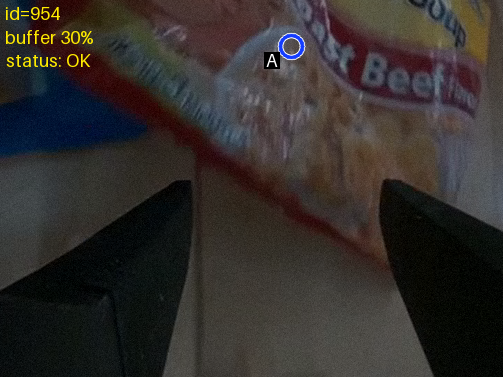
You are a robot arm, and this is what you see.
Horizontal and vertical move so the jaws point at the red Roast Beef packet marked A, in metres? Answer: 0.002m left and 0.036m up
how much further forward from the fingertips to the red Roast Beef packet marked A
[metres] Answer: 0.014m
